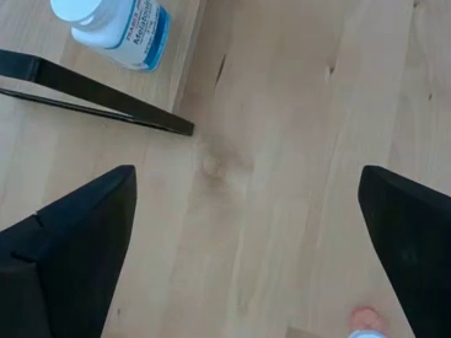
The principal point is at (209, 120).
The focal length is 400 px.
1. camera frame (x right, y down, z forward): where is the white bottle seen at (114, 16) relative to the fingertip point, in cm?
(-6.8, -8.2, 13.1)
